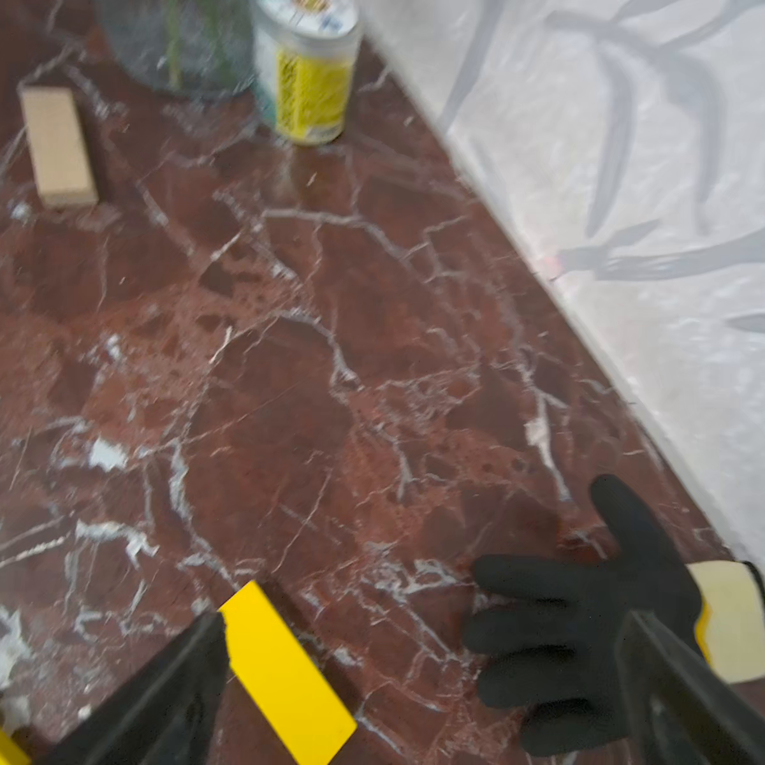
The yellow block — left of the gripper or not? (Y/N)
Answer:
Y
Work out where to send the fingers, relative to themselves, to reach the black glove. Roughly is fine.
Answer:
That's 9 cm to the right, 17 cm down and 11 cm forward.
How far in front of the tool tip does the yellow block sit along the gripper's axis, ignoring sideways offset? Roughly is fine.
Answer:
That'd be 8 cm.
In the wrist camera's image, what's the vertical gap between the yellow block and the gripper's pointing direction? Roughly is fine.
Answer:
Around 14 cm down, I think.
